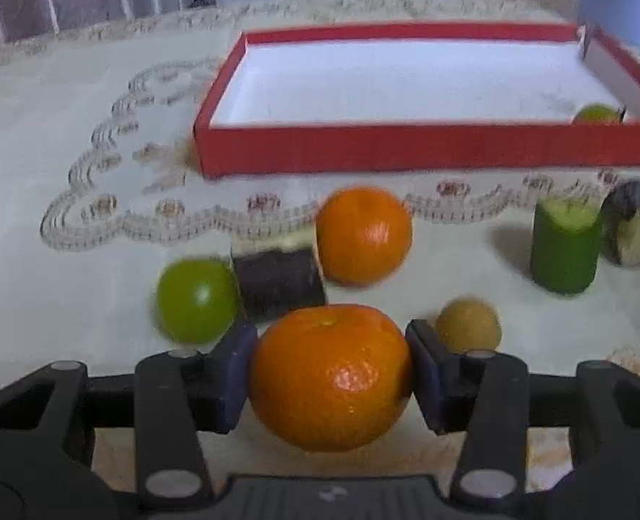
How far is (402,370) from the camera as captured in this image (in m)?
0.12

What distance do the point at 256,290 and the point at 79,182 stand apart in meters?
0.18

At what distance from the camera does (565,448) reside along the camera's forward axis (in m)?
0.16

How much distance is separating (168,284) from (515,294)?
14.3 cm

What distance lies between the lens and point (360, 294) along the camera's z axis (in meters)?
0.23

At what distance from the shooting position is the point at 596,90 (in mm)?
370

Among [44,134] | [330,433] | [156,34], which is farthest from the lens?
[156,34]

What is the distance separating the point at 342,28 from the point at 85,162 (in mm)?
233

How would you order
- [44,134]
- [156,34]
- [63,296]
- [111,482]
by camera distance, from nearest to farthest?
[111,482] → [63,296] → [44,134] → [156,34]

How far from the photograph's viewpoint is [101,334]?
21.3 centimetres

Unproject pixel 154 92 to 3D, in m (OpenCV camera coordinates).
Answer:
(-0.138, -0.137, 0.416)

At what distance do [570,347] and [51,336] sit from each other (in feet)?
0.70

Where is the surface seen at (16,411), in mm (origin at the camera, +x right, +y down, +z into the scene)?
(-54, 28, 82)

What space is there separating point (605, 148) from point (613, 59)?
0.482 feet

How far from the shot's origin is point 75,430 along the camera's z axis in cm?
8.0

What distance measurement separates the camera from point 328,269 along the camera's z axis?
0.737 feet

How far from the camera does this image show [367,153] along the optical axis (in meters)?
0.29

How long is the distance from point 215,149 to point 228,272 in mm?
112

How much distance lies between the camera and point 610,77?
37.0 centimetres

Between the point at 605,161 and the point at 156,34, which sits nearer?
the point at 605,161

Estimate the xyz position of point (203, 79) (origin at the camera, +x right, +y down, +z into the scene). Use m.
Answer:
(-0.099, -0.151, 0.429)

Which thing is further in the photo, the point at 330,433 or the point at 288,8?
the point at 288,8

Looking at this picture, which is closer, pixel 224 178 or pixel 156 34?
pixel 224 178
